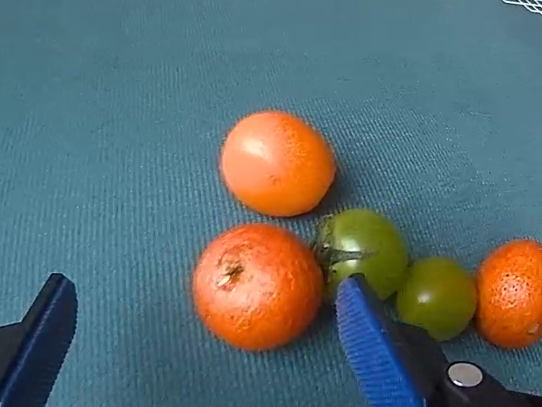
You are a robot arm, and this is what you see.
The orange located at (x=278, y=166) is approximately 4 centimetres in width.
From where the picture was taken, the orange located at (x=278, y=166) is about 16 centimetres away.
